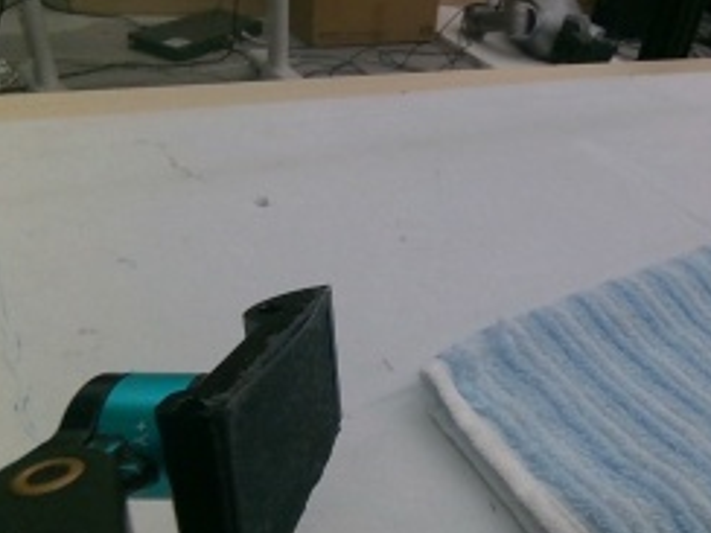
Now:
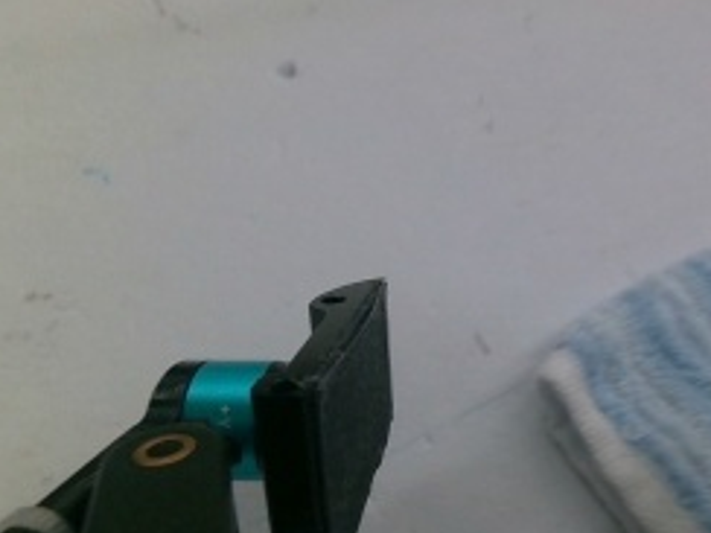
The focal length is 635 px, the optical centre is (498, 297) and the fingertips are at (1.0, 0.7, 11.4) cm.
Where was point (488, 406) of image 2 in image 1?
[390, 399]
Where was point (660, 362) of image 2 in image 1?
[503, 369]
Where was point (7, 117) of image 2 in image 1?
[65, 227]
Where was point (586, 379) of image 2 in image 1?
[453, 377]
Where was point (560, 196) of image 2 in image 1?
[446, 275]
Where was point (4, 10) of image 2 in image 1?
[63, 163]
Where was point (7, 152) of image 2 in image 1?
[65, 248]
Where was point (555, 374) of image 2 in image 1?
[431, 371]
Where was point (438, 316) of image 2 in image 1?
[359, 348]
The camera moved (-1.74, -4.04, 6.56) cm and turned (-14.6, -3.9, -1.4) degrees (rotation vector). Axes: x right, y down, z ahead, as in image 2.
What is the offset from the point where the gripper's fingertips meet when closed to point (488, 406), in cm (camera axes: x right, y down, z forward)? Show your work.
In image 1: (390, 399)
Lens distortion: small
With the camera's turn undone = (390, 399) rotated by (14.6, 3.9, 1.4) degrees = (434, 234)
Parallax in y = 234 − 406 = -172 px
Pixels from centre = 234 − 297 = -63 px
Depth = (focal length × move down − pixels from centre × move ahead) / parallax = (635 × (-4.04) − (-63) × 6.56) / (-172) = (-2565.4 − (-413.28)) / (-172) = -2152.12 / (-172) = 12.5 cm
Right of the camera = (x − centre x) × depth / focal length = (488 − 498) × 12.5 / 635 = -0.2 cm
Down from the camera = (y − centre y) × depth / focal length = (406 − 297) × 12.5 / 635 = 2.1 cm
Offset = (right, down, depth) − fingertips = (-0.2, 2.1, 12.5) − (1.0, 0.7, 11.4) = (-1.2, 1.4, 1.1) cm
If I closed now, would that point be between the fingertips? maybe
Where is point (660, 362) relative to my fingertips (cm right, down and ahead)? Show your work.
In image 1: (503, 369)
Lens distortion: small
With the camera's turn undone = (503, 369) rotated by (14.6, 3.9, 1.4) degrees = (547, 207)
Parallax in y = 207 − 362 = -155 px
Pixels from centre = 207 − 297 = -90 px
Depth = (focal length × move down − pixels from centre × move ahead) / parallax = (635 × (-4.04) − (-90) × 6.56) / (-155) = (-2565.4 − (-590.4)) / (-155) = -1975 / (-155) = 12.7 cm
Right of the camera = (x − centre x) × depth / focal length = (660 − 498) × 12.7 / 635 = 3.2 cm
Down from the camera = (y − centre y) × depth / focal length = (362 − 297) × 12.7 / 635 = 1.3 cm
Offset = (right, down, depth) − fingertips = (3.2, 1.3, 12.7) − (1.0, 0.7, 11.4) = (2.2, 0.6, 1.3) cm
If I closed now, would that point be between the fingertips? maybe
